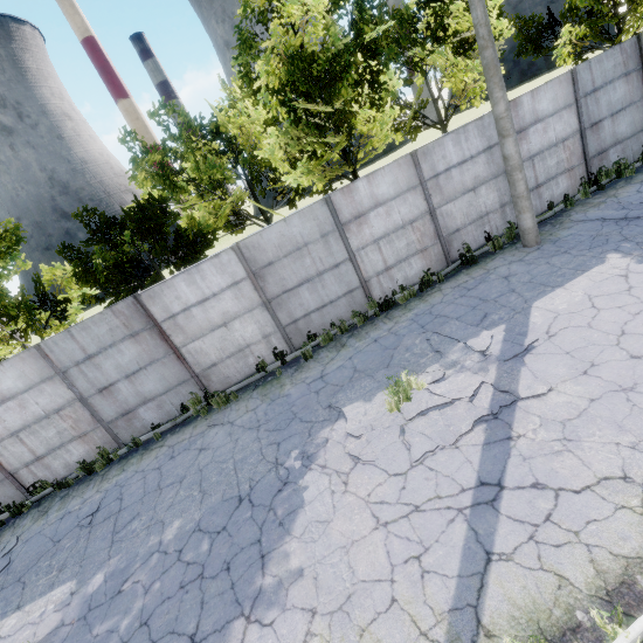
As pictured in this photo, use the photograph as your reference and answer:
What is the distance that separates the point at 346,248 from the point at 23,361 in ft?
30.4

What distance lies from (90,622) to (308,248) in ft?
29.9

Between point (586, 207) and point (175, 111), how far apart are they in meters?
14.8

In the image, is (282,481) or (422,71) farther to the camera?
(422,71)

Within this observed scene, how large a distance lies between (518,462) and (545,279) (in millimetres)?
5508

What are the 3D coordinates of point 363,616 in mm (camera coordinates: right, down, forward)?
(494, 3480, 4319)

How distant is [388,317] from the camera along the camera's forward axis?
11.0m

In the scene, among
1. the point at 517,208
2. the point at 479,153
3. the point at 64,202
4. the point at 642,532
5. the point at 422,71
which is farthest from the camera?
the point at 64,202

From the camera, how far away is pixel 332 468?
664cm

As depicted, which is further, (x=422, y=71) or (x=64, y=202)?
(x=64, y=202)

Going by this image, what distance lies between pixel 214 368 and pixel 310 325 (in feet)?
10.3

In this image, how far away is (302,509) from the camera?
6137 mm

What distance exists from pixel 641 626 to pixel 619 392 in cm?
320

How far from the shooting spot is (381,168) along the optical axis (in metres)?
10.8

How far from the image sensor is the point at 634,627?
3153 millimetres

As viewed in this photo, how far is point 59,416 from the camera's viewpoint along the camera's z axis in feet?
34.8

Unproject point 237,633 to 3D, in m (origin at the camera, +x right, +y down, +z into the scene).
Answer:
(-1.08, 4.07, 4.81)

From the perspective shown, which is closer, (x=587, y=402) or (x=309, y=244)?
(x=587, y=402)

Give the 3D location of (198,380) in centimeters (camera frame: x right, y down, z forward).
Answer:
(-366, 177, 1119)

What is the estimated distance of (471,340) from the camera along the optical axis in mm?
8061

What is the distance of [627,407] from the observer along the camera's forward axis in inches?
202

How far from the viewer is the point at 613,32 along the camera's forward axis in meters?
75.2

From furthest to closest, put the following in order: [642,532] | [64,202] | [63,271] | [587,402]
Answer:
[64,202] → [63,271] → [587,402] → [642,532]
